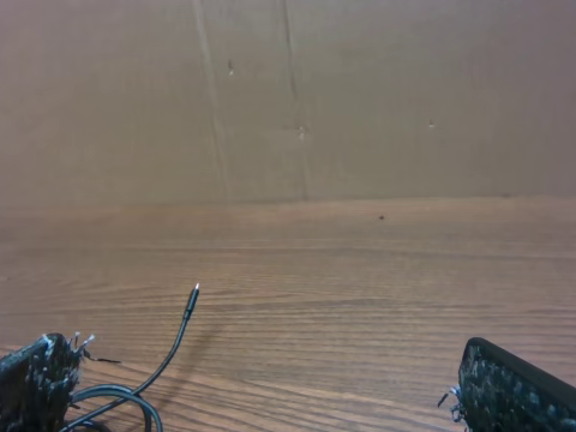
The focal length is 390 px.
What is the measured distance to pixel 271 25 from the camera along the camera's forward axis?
564 millimetres

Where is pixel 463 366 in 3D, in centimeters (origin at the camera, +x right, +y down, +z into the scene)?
(4.3, 3.7, 9.6)

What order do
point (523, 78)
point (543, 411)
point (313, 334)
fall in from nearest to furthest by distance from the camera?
1. point (543, 411)
2. point (313, 334)
3. point (523, 78)

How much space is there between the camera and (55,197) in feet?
2.700

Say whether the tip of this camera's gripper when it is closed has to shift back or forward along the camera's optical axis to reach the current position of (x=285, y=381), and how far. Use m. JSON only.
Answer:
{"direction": "forward", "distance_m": 0.230}

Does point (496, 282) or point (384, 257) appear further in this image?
point (384, 257)

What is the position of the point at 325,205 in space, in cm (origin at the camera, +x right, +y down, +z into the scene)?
(6.0, -1.7, 62.9)

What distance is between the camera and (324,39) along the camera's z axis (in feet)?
1.814

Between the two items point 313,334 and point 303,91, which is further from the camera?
point 303,91

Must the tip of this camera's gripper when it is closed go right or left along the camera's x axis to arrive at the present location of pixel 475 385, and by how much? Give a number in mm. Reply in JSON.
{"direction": "right", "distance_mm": 46}

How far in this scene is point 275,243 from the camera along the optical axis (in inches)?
21.42

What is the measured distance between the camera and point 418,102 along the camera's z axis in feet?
1.818

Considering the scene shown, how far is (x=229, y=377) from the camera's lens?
0.336 meters

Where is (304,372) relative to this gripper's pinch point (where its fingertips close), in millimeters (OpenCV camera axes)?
(17, 98, 235)

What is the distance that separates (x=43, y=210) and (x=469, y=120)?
33.08 inches

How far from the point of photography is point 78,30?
2.127 feet

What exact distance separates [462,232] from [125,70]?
23.22 inches

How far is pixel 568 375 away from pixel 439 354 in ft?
0.289

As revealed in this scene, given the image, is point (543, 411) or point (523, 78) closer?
point (543, 411)

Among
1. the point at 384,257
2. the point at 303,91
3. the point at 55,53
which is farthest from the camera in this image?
the point at 55,53

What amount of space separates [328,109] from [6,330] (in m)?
0.513

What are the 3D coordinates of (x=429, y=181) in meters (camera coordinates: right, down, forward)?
(0.212, -0.052, 0.596)

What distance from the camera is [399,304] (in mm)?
392

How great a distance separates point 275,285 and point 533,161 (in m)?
0.397

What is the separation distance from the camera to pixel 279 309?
1.348 ft

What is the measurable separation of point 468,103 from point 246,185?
14.34 inches

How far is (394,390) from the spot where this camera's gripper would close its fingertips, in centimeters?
24.7
